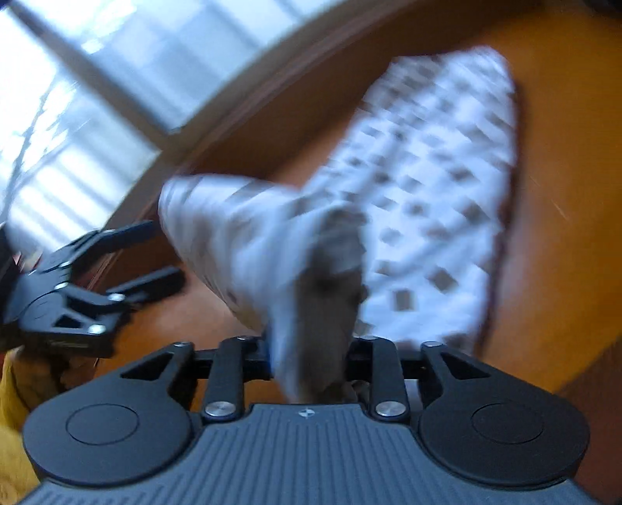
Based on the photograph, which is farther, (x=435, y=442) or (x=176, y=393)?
(x=176, y=393)

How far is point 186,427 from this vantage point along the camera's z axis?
4.6 centimetres

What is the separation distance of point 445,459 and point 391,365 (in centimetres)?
4.2

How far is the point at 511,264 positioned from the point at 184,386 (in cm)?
18.8

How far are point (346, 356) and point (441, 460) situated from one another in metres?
0.061

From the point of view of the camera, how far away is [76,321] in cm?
13.0

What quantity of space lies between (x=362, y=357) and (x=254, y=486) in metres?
0.067

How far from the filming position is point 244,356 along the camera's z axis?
9.1 centimetres

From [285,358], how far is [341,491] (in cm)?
6.1

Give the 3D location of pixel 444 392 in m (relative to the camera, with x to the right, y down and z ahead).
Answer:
(0.033, 0.033, 0.059)

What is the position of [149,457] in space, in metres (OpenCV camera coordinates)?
(-0.028, 0.036, 0.037)

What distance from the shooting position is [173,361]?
77 mm

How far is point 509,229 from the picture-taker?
6.53 inches

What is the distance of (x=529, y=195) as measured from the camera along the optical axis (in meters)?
0.166

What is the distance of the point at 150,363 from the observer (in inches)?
3.02

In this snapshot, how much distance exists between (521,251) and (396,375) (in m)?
0.144

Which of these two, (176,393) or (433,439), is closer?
(433,439)

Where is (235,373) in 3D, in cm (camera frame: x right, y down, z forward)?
(-2.0, 3.3, 7.5)

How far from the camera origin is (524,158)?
0.600 ft

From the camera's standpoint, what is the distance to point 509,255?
157mm
